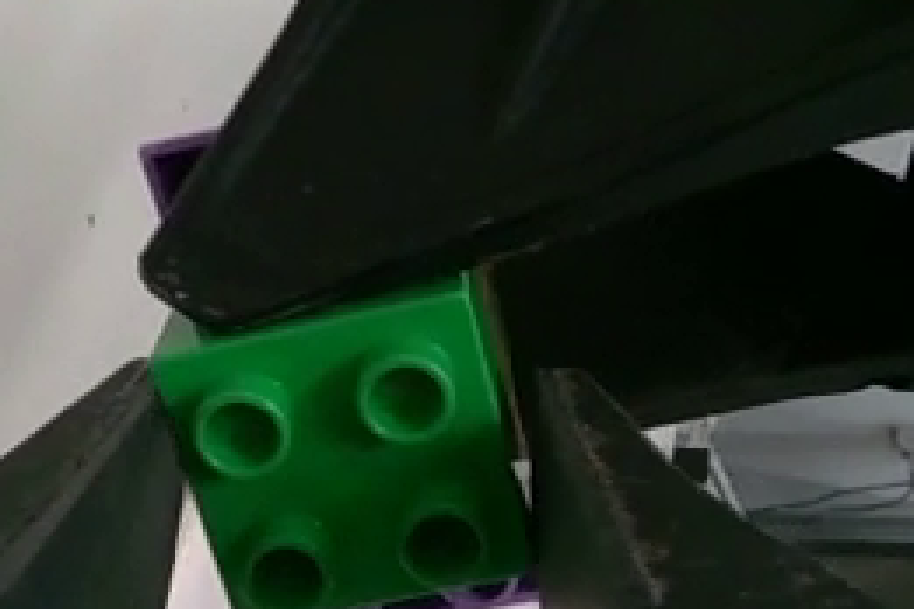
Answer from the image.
Prompt: How wide does the hand have to open to take the green brick at <344, 453>?
Response: 3.1 cm

Prompt: Tell me how far into the scene the green brick at <344, 453> sits, measured from the camera.
Response: 13.3 cm

